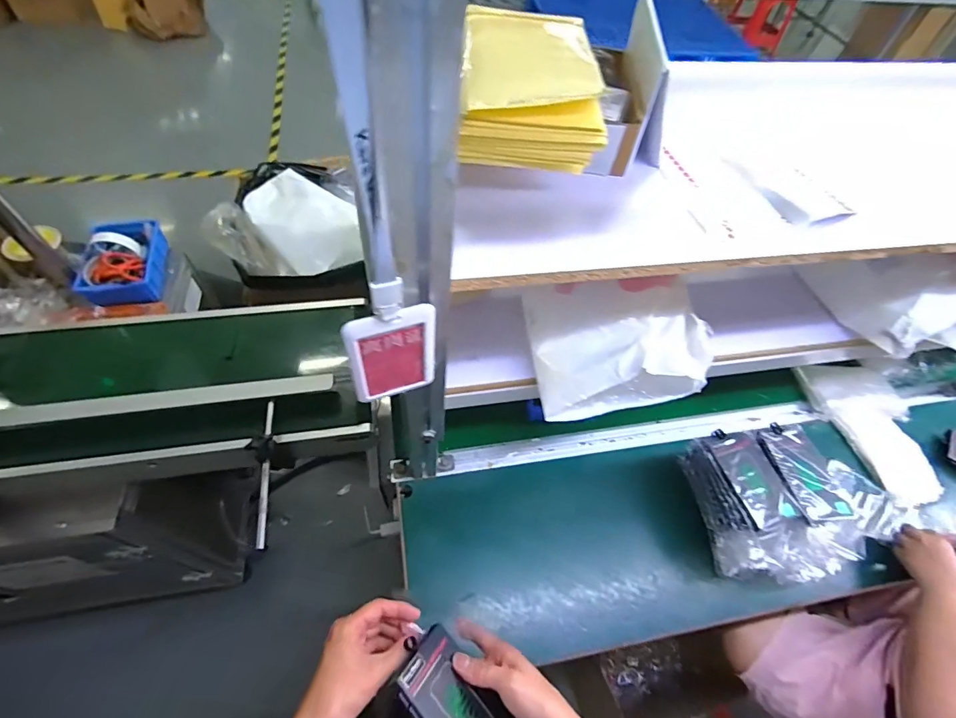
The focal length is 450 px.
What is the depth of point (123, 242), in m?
0.924
